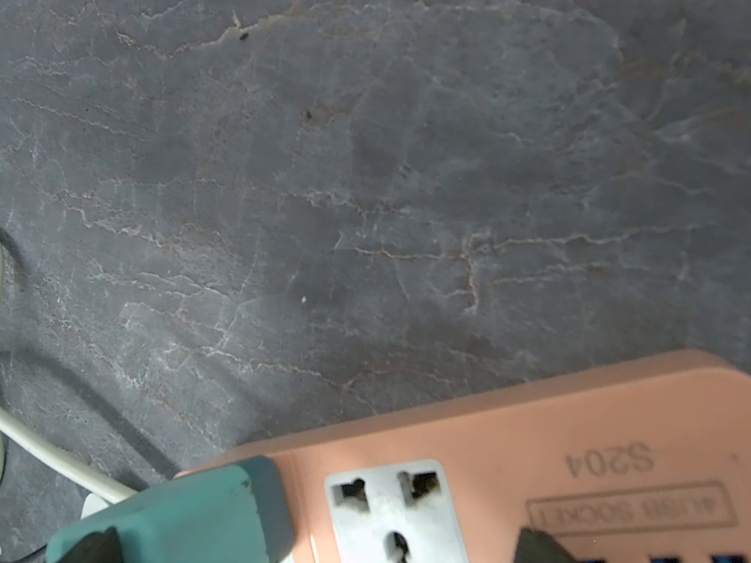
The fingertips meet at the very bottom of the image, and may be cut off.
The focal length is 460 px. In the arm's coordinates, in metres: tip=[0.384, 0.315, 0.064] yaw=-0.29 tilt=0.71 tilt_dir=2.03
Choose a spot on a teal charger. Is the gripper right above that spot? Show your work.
Teal charger: pixel (201, 552)
Where the gripper would land: (374, 509)
Offset right in the image ≈ -0.028 m
Offset up in the image ≈ -0.004 m
Image right, in the arm's axes = (cos(yaw), sin(yaw)) = (cos(-0.29), sin(-0.29)) = (0.958, -0.286)
Image up, in the arm's axes = (-sin(yaw), cos(yaw)) = (0.286, 0.958)
Move = offset right × image right + offset up × image up = -0.028 × (0.958, -0.286) + (-0.004) × (0.286, 0.958) = (-0.028, 0.004) m
Goal = tip + move = (0.384, 0.315) + (-0.028, 0.004) = (0.356, 0.319) m
Distance to move = √((-0.028)² + 0.004²) = 0.028 m
Lined up (within 0.02 m)? 0.028 ≥ 0.02, so no
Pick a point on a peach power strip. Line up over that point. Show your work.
Peach power strip: pixel (459, 443)
Where the gripper would land: (374, 509)
Offset right in the image ≈ 0.021 m
Offset up in the image ≈ 0.019 m
Image right, in the arm's axes = (cos(yaw), sin(yaw)) = (cos(-0.29), sin(-0.29)) = (0.958, -0.286)
Image up, in the arm's axes = (-sin(yaw), cos(yaw)) = (0.286, 0.958)
Move = offset right × image right + offset up × image up = 0.021 × (0.958, -0.286) + 0.019 × (0.286, 0.958) = (0.026, 0.012) m
Goal = tip + move = (0.384, 0.315) + (0.026, 0.012) = (0.410, 0.327) m
Distance to move = √(0.026² + 0.012²) = 0.029 m
Lined up already (within 0.02 m)? 0.029 ≥ 0.02, so no
